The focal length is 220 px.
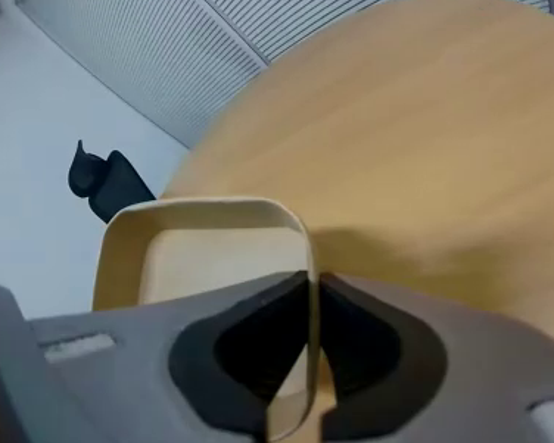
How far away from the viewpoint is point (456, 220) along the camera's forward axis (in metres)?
0.133

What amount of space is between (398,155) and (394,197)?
1.86 inches

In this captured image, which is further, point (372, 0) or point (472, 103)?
point (372, 0)

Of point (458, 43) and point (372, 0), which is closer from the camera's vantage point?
point (458, 43)

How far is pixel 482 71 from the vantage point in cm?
13.7

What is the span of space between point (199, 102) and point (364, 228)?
134.4cm

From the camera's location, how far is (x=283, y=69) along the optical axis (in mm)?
564

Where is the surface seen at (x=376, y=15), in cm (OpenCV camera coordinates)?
(22.7, -47.7, 34.7)

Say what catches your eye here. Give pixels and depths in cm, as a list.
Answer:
- container (202, 265): 18.1 cm

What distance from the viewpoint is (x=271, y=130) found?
0.409 m

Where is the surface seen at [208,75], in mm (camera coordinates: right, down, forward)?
(-377, -726, 976)

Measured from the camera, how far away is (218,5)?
0.608 metres

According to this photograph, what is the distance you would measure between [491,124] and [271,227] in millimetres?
203

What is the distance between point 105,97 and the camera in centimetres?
130.7

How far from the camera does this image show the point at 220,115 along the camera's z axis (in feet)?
2.605

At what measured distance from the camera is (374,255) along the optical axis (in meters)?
0.172

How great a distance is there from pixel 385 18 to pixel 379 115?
0.335 m

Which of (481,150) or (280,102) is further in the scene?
(280,102)
